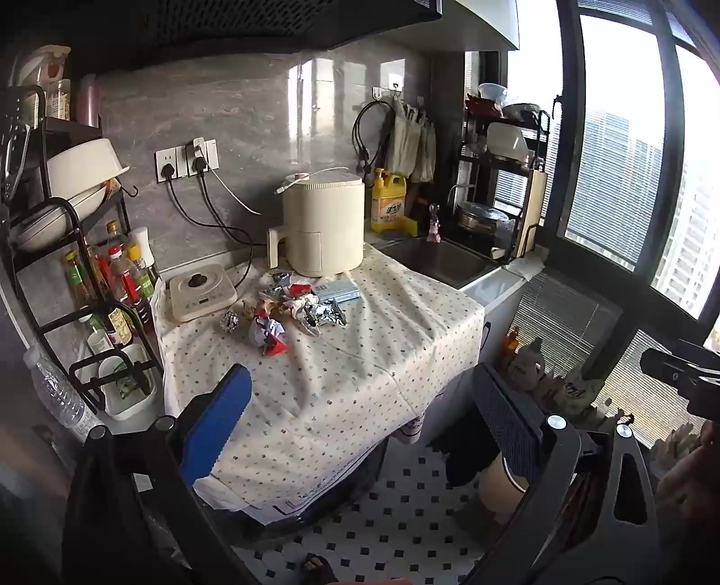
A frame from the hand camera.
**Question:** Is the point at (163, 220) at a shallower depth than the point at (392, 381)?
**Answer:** No

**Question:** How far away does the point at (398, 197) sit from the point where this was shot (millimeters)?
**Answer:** 1004 millimetres

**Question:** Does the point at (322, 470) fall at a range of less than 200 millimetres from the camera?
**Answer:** No

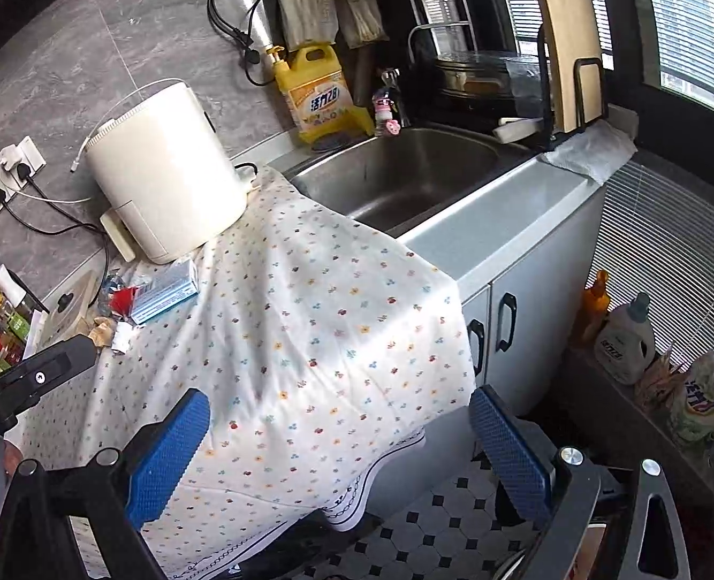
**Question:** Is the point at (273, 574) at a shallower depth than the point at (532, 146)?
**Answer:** No

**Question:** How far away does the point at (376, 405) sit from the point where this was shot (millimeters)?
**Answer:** 303 millimetres

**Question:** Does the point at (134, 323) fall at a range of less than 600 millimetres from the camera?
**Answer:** Yes

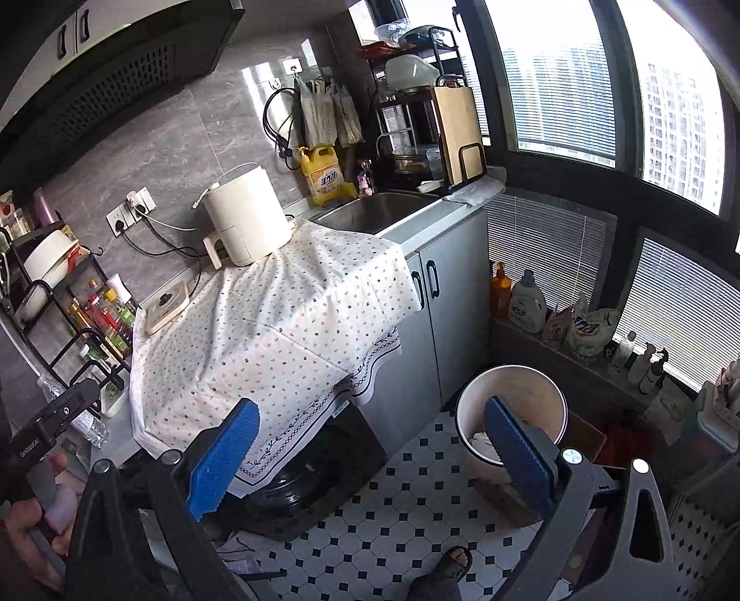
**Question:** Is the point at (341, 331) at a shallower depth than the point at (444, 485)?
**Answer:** Yes

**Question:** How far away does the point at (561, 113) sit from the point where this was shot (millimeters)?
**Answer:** 517 millimetres

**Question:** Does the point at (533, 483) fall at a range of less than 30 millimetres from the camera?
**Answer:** No

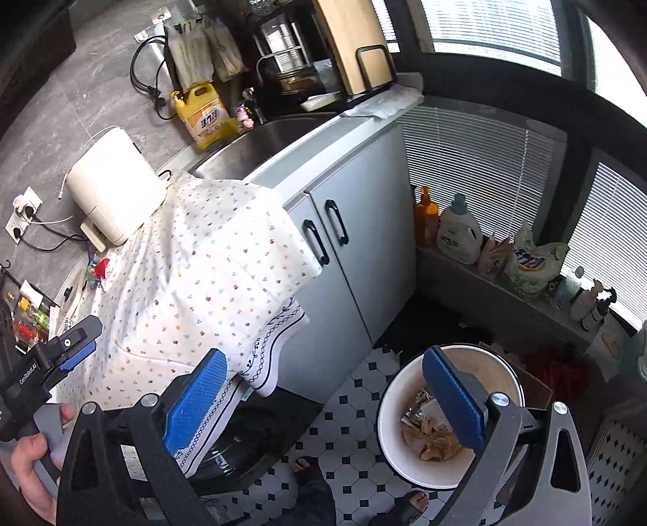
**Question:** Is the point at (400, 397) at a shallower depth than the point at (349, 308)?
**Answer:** Yes

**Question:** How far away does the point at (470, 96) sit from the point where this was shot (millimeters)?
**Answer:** 412 millimetres

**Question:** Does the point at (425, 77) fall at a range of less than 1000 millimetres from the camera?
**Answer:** Yes

